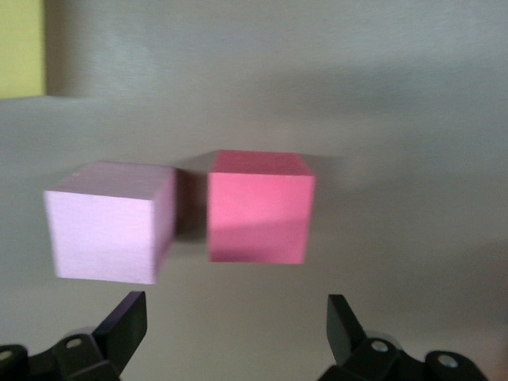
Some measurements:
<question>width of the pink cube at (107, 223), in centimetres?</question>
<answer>Somewhere near 8.3 centimetres.</answer>
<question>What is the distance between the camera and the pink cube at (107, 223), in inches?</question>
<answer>The depth is 7.0 inches.</answer>
